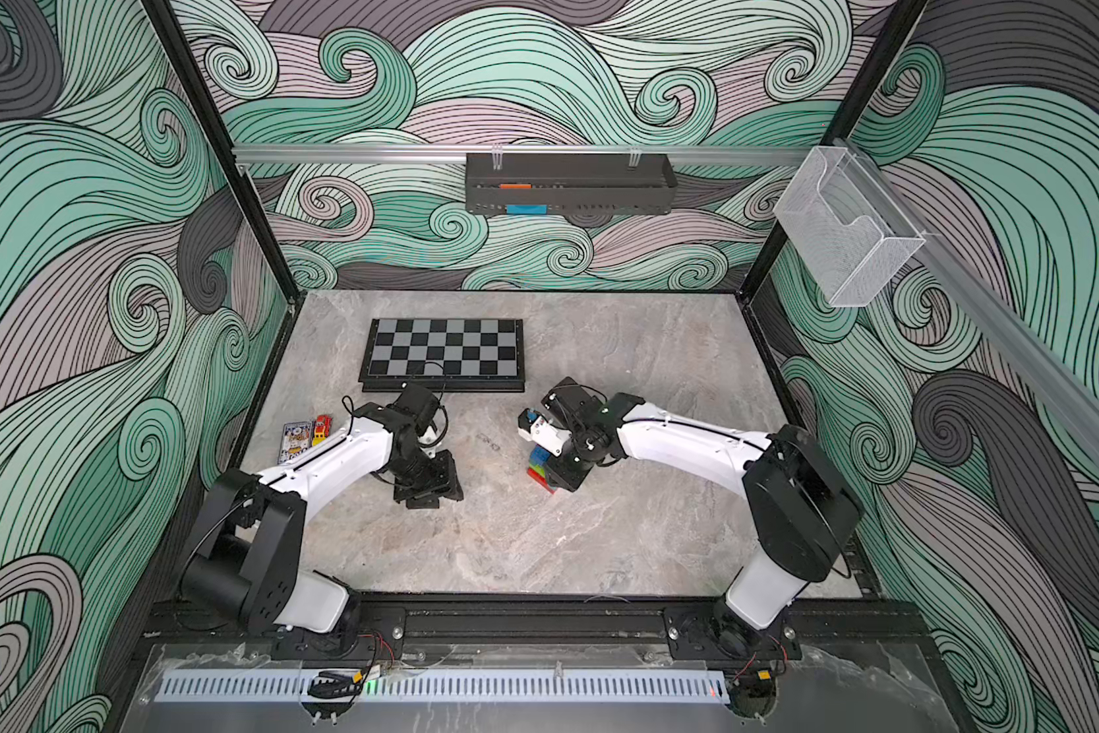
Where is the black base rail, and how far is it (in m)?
(860, 621), 0.777 m
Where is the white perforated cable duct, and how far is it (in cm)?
(438, 685), 71.0 cm
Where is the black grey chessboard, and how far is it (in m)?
(463, 355), 1.061 m
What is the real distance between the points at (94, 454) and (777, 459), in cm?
87.3
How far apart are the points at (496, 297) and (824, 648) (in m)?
0.91
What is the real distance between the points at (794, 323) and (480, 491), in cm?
79.7
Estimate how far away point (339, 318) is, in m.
1.19
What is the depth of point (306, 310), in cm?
120.2
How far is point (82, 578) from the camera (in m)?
0.65
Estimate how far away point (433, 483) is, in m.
0.76
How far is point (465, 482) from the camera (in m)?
0.91
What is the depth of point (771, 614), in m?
0.59
